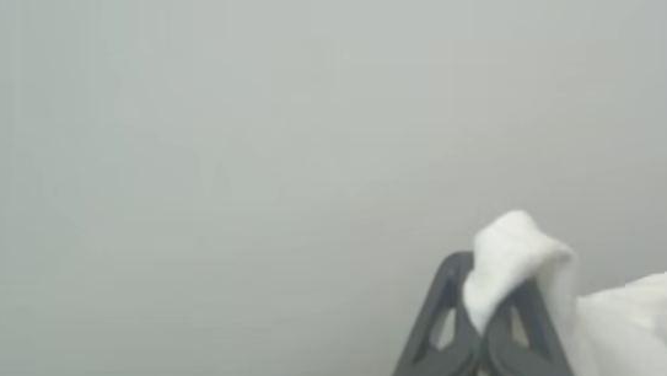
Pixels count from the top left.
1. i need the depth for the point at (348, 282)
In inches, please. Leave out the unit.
27.6
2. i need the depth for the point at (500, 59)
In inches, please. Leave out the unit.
24.9
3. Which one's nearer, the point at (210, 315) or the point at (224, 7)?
point at (224, 7)
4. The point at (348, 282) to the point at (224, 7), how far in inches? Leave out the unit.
12.1
